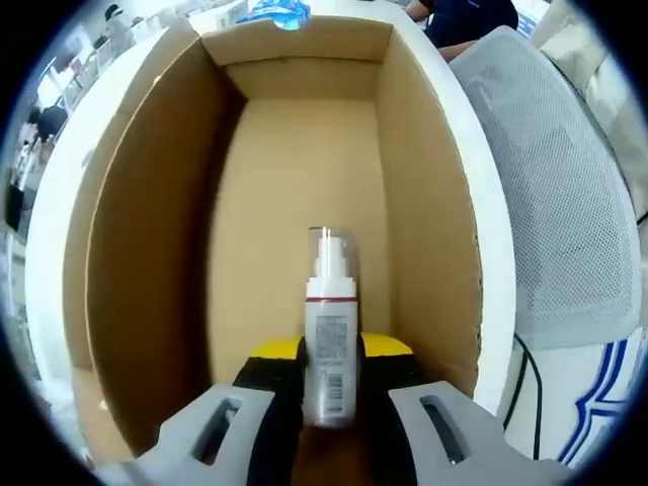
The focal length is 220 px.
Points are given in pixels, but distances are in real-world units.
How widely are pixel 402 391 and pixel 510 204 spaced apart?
9.34 inches

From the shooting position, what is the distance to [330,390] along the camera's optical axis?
0.290 ft

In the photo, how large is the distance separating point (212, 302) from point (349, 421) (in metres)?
0.11

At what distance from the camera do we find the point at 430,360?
0.08m

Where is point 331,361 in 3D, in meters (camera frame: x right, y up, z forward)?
(0.000, -0.060, 0.095)

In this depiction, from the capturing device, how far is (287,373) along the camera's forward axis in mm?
71

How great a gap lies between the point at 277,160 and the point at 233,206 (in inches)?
1.92

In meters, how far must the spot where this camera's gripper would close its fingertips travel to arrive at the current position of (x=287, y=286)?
0.04

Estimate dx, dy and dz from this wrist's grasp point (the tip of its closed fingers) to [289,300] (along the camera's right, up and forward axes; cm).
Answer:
(-2.5, 1.3, 0.7)

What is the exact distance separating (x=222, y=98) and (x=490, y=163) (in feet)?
0.93

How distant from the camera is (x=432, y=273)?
0.285ft

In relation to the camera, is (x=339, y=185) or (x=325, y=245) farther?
(x=339, y=185)

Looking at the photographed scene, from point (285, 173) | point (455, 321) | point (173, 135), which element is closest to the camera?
point (455, 321)

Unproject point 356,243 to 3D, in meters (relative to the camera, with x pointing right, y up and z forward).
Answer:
(0.017, -0.002, 0.144)

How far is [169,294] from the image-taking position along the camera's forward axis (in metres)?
0.10

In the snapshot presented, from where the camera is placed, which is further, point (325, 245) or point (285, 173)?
point (285, 173)

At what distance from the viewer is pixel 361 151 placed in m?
0.16

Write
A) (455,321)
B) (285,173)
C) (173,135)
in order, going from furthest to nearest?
(285,173)
(173,135)
(455,321)

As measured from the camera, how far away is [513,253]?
157 millimetres

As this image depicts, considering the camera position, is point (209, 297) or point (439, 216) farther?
point (209, 297)

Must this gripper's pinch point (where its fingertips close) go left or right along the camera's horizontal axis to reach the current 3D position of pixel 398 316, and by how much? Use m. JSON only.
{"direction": "right", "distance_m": 0.044}

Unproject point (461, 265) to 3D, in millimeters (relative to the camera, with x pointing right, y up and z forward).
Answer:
(47, -9, 67)

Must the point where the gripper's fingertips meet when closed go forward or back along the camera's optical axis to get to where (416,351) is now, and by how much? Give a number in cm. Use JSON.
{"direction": "back", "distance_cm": 3.0}

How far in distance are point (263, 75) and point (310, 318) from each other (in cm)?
19.8

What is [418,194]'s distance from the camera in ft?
0.33

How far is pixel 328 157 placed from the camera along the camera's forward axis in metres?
0.16

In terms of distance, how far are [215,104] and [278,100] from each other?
63mm
